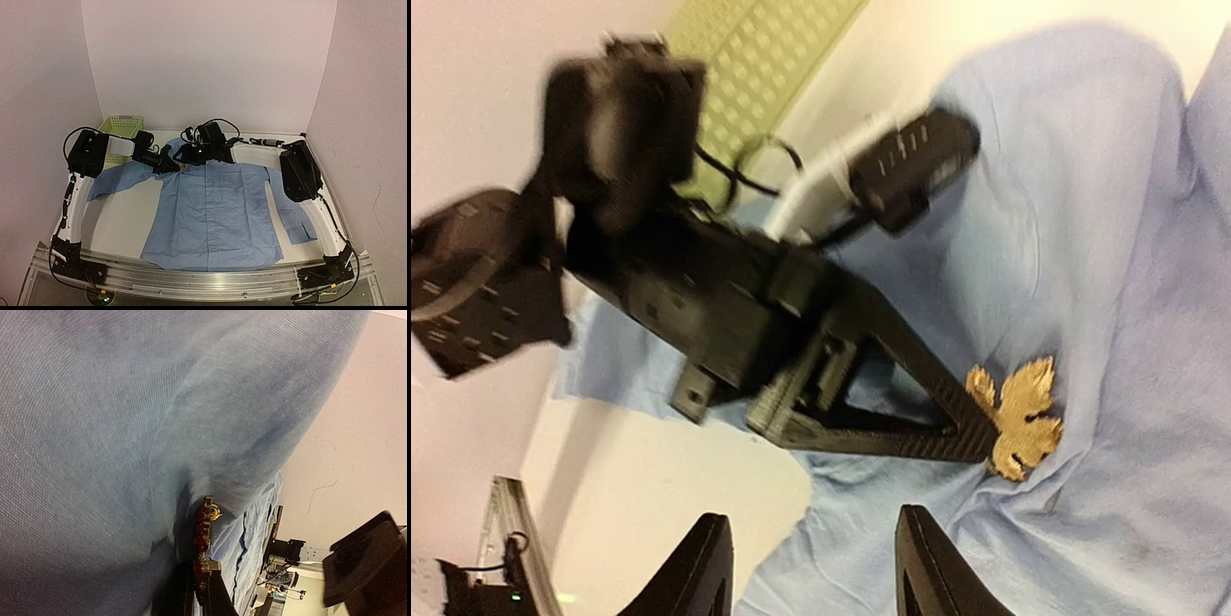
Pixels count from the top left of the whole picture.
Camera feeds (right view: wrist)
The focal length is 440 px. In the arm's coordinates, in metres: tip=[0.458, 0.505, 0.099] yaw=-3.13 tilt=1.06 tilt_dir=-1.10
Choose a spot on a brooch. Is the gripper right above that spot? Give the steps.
Brooch: pixel (1016, 416)
Spot straight below the gripper: (948, 512)
Error right in the image ≈ 0.032 m
Error up in the image ≈ 0.034 m
Image right, in the arm's axes = (cos(yaw), sin(yaw)) = (cos(-3.13), sin(-3.13)) = (-1.000, -0.012)
Image up, in the arm's axes = (-sin(yaw), cos(yaw)) = (0.012, -1.000)
Move = error right × image right + error up × image up = 0.032 × (-1.000, -0.012) + 0.034 × (0.012, -1.000) = (-0.032, -0.034) m
Target = tip + move = (0.458, 0.505) + (-0.032, -0.034) = (0.426, 0.471) m
Length of the move = √((-0.032)² + (-0.034)²) = 0.047 m
Lined up (within 0.02 m)? 0.047 ≥ 0.02, so no
